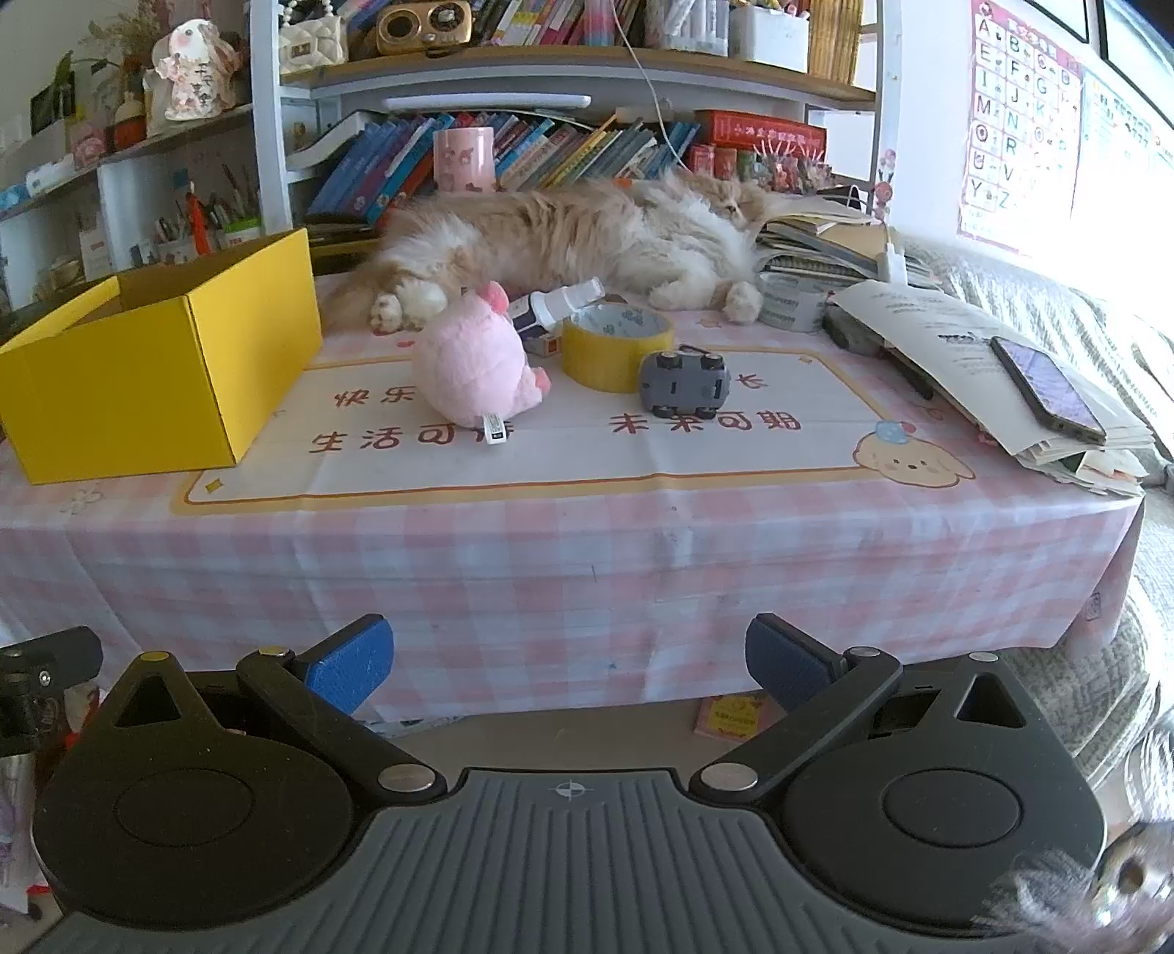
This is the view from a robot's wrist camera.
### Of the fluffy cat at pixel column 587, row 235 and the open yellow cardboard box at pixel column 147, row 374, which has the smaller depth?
the open yellow cardboard box

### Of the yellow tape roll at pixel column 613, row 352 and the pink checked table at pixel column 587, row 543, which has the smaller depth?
the pink checked table

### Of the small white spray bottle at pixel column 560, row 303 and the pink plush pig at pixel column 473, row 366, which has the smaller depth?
the pink plush pig

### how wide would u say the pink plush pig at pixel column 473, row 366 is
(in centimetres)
~6.8 centimetres

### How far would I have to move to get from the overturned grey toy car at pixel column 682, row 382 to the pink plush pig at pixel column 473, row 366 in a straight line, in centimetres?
~13.6 centimetres

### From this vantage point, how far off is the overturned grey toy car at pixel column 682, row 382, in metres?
~0.350 metres

